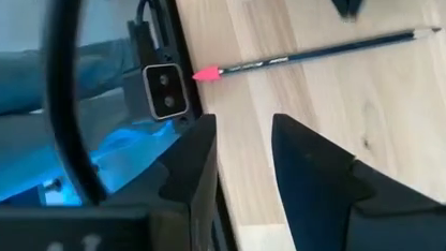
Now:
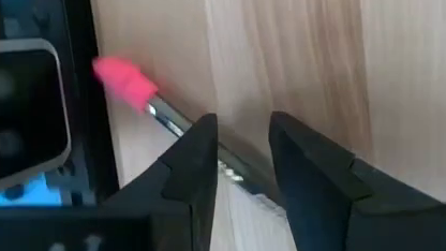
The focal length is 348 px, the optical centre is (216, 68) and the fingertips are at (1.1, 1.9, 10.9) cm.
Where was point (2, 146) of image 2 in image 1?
[167, 103]
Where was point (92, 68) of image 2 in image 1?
[191, 74]
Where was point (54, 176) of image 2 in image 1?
[178, 123]
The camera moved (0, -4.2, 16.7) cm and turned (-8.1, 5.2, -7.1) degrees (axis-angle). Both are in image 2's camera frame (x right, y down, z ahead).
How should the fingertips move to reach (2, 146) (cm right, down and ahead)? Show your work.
Match in image 1: (167, 103)
Lens distortion: small
Without the rotation = (167, 103) rotated by (8.1, -5.2, 7.1) degrees = (134, 46)
Disparity in x = 134 − 2 = 132 px
Pixels from centre = 134 − 216 = -82 px
Depth = (focal length × move right − pixels from centre × move ahead) / disparity = (348 × 0 − (-82) × 16.7) / 132 = (0 − (-1369.4)) / 132 = 1369.4 / 132 = 10.4 cm
Right of the camera = (x − centre x) × depth / focal length = (2 − 216) × 10.4 / 348 = -6.4 cm
Down from the camera = (y − centre y) × depth / focal length = (146 − 68) × 10.4 / 348 = 2.3 cm
Offset = (right, down, depth) − fingertips = (-6.4, 2.3, 10.4) − (1.1, 1.9, 10.9) = (-7.5, 0.4, -0.5) cm
Is that point where the fingertips would close? no
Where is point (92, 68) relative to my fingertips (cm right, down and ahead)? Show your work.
Match in image 1: (191, 74)
Lens distortion: small
Without the rotation = (191, 74) rotated by (8.1, -5.2, 7.1) degrees = (161, 19)
Disparity in x = 161 − 92 = 69 px
Pixels from centre = 161 − 216 = -55 px
Depth = (focal length × move right − pixels from centre × move ahead) / disparity = (348 × 0 − (-55) × 16.7) / 69 = (0 − (-918.5)) / 69 = 918.5 / 69 = 13.3 cm
Right of the camera = (x − centre x) × depth / focal length = (92 − 216) × 13.3 / 348 = -4.7 cm
Down from the camera = (y − centre y) × depth / focal length = (68 − 68) × 13.3 / 348 = 0.0 cm
Offset = (right, down, depth) − fingertips = (-4.7, 0.0, 13.3) − (1.1, 1.9, 10.9) = (-5.8, -1.9, 2.4) cm
Is that point where the fingertips would close? no
